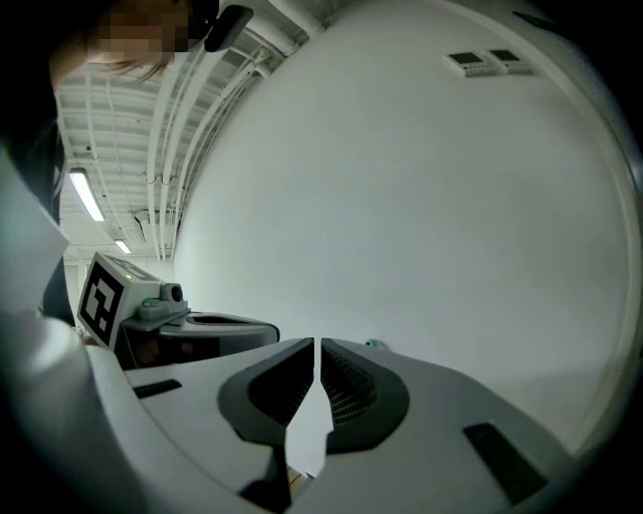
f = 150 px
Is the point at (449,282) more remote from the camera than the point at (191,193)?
No.

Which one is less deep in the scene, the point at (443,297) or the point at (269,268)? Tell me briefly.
The point at (443,297) is closer.

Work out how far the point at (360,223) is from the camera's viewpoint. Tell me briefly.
Estimated at 0.264 m.

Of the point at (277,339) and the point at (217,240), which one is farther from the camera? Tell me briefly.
The point at (217,240).

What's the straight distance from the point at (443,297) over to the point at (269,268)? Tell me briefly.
Just about 0.404 m.

